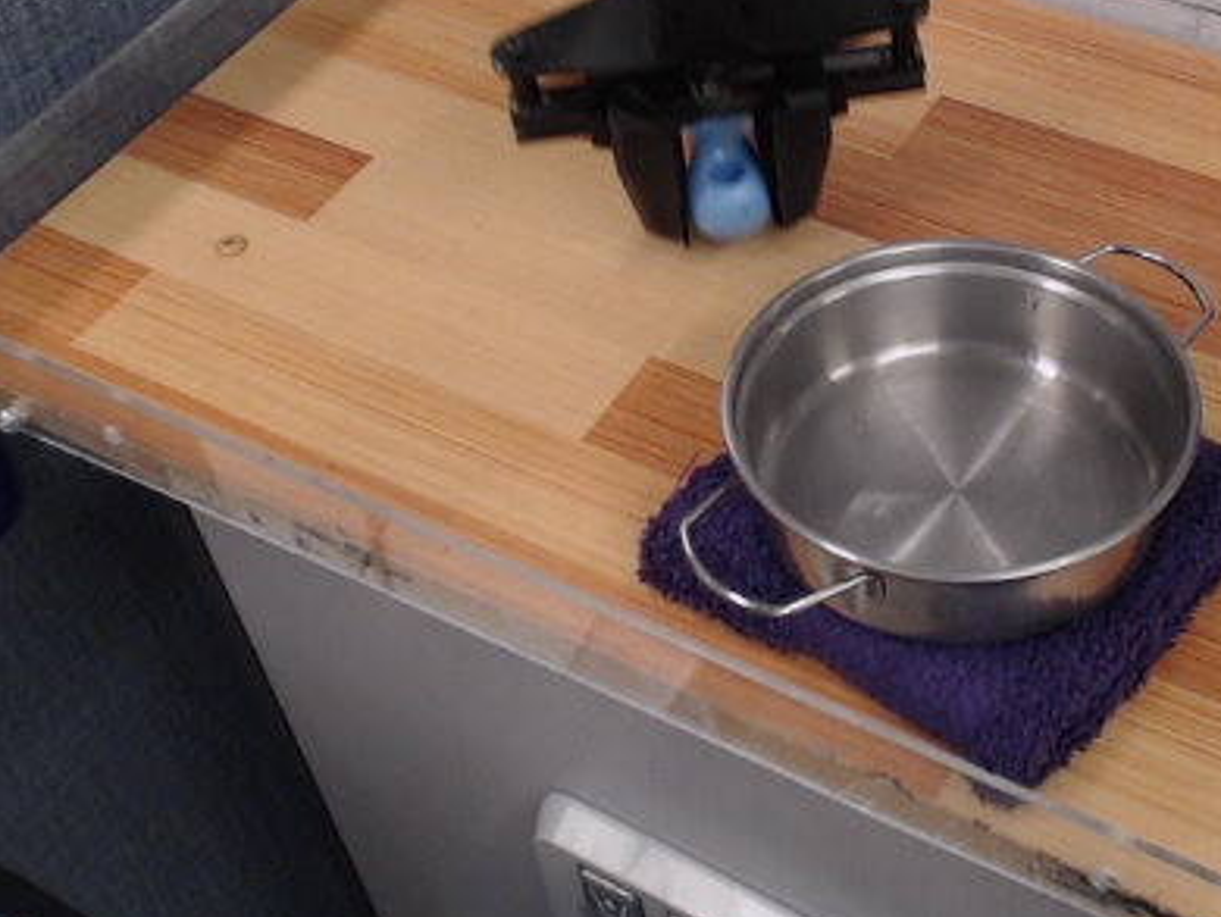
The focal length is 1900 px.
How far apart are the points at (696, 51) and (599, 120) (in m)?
0.037
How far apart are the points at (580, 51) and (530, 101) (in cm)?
2.2
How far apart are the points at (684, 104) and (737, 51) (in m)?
0.028
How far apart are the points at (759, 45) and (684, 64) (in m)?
0.018
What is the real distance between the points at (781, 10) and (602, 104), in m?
0.049
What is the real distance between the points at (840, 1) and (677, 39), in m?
0.043
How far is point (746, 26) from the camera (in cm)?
43.9
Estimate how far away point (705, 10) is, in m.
0.432
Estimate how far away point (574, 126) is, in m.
0.465
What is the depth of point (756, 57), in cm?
44.7
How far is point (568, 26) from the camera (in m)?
0.450
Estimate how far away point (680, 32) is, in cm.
43.7
